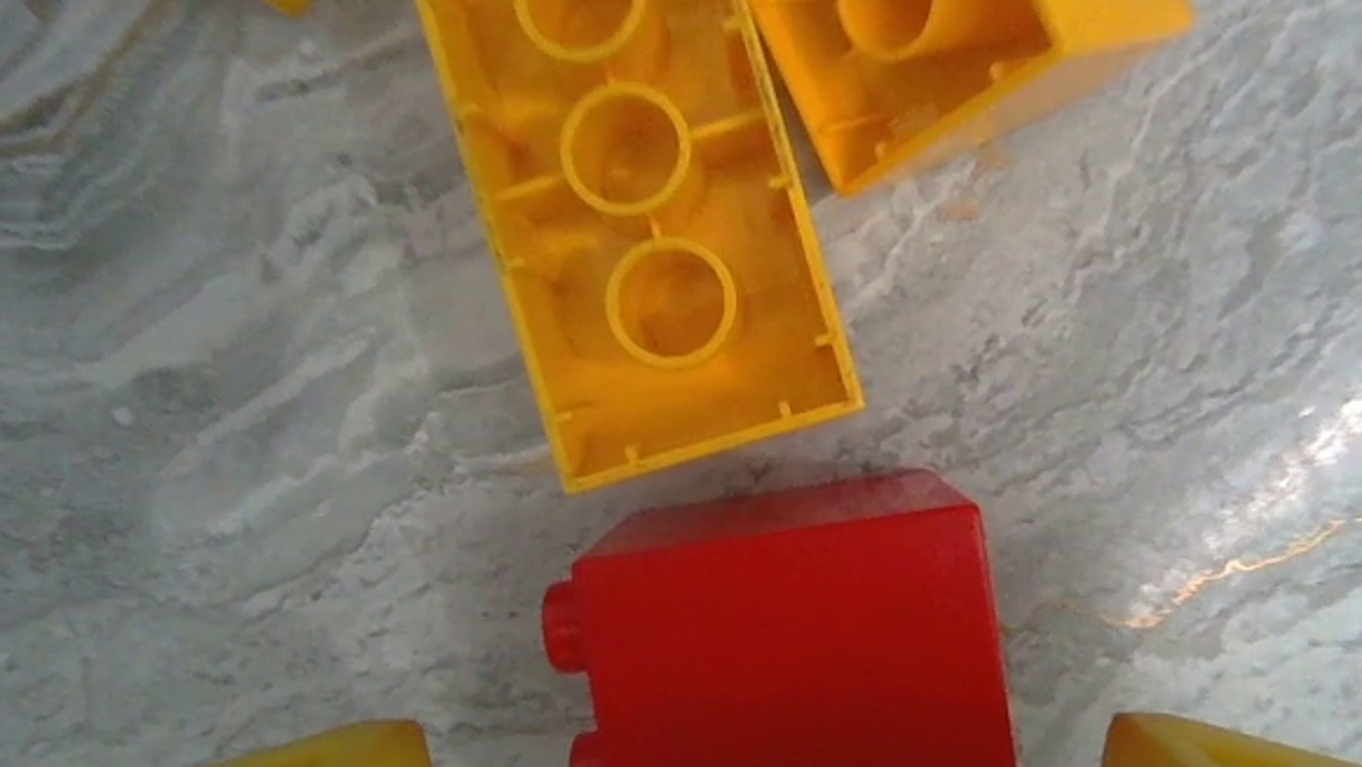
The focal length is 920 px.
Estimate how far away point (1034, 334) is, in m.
0.113
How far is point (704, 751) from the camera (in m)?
0.088
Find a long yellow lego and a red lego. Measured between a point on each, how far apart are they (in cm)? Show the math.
Long yellow lego: pixel (631, 165), depth ≈ 10.0 cm
Red lego: pixel (795, 704), depth ≈ 8.7 cm
Gap across the image ≈ 5.7 cm
Depth gap = 10.0 - 8.7 = 1.3 cm
Total distance = sqrt(gap across the image^2 + depth gap^2) = sqrt(5.7^2 + 1.3^2) = 5.8 cm
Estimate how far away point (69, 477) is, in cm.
12.0
